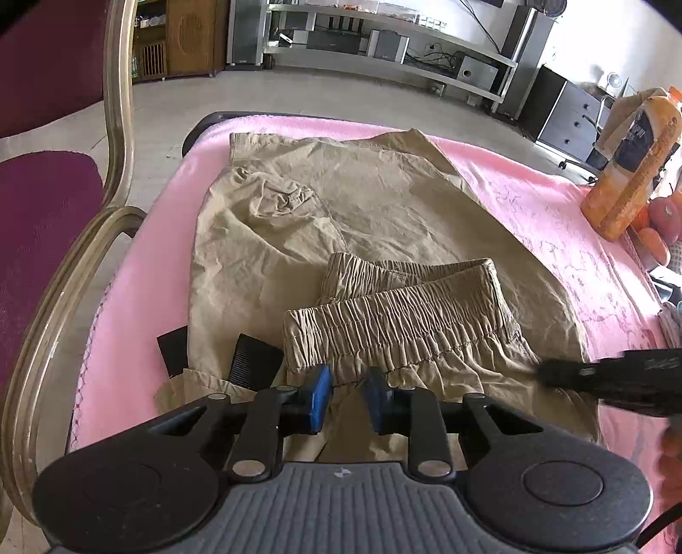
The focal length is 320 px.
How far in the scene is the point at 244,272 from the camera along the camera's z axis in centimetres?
18.4

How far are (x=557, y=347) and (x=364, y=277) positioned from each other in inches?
5.87

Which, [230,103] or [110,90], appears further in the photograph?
[230,103]

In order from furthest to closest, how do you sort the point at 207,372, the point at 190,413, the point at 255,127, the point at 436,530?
1. the point at 255,127
2. the point at 207,372
3. the point at 190,413
4. the point at 436,530

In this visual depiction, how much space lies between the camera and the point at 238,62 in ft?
4.93

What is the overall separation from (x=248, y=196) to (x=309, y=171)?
63 mm

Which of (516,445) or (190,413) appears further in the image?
(190,413)

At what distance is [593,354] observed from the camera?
22.7 cm

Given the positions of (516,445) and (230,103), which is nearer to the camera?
(516,445)

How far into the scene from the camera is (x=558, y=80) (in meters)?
1.31

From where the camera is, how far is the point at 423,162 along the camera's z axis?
0.970ft

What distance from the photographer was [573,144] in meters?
1.62

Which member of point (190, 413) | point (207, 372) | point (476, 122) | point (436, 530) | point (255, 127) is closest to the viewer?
point (436, 530)

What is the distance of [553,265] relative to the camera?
287mm

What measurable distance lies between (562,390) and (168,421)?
0.21 metres

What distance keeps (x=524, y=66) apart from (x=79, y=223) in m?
2.39

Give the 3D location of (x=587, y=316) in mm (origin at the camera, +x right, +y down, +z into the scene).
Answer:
(245, 12, 253)

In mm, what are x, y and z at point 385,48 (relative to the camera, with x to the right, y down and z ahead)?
(247, -1527, 1450)

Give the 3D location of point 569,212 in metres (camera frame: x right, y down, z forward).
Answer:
(0.336, -0.136, 0.377)

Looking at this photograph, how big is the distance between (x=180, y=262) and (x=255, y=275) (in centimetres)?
7.0

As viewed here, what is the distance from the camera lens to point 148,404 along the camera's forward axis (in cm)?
14.7

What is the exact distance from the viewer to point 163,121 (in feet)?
3.60

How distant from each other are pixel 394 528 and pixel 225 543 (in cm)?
2.9
